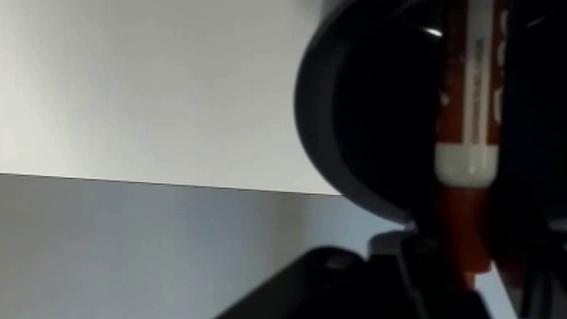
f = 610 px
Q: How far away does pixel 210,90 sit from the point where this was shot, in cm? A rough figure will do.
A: roughly 27 cm
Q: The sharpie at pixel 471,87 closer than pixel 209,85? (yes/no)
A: yes
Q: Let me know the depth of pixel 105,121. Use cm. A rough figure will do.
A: roughly 29 cm
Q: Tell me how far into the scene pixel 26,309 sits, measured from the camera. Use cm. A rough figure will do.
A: roughly 91 cm
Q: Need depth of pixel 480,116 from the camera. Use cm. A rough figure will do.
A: roughly 15 cm
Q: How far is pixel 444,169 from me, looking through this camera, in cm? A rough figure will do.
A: roughly 15 cm
